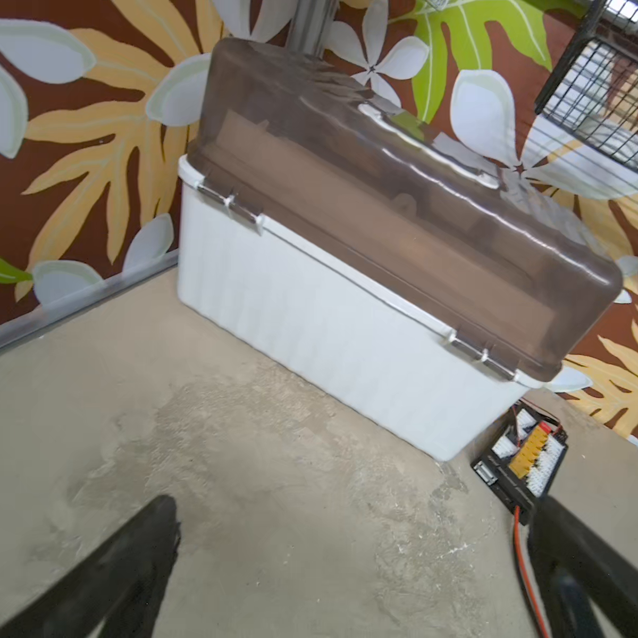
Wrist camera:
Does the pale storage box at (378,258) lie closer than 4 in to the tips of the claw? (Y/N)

N

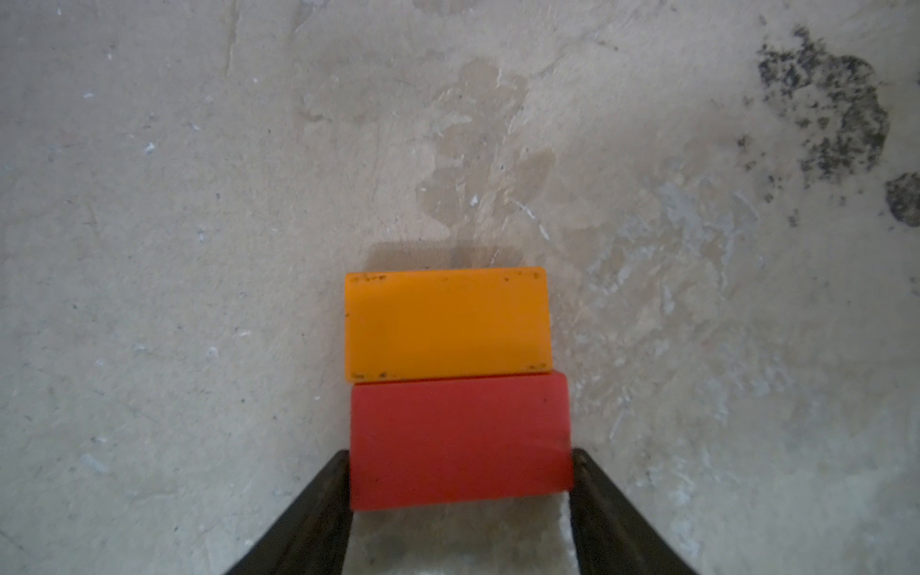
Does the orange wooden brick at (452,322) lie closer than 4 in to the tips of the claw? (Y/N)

Y

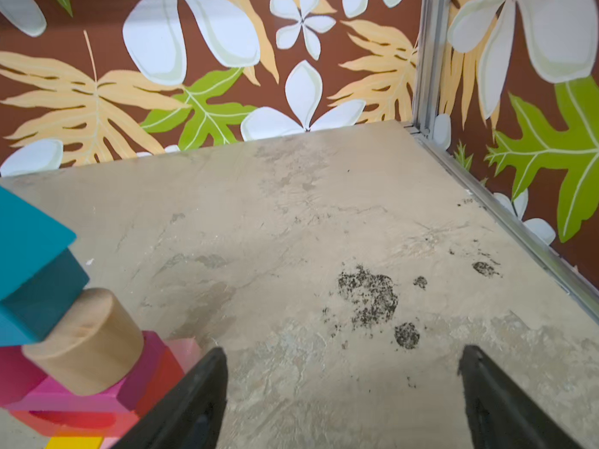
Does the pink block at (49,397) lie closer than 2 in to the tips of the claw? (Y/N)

N

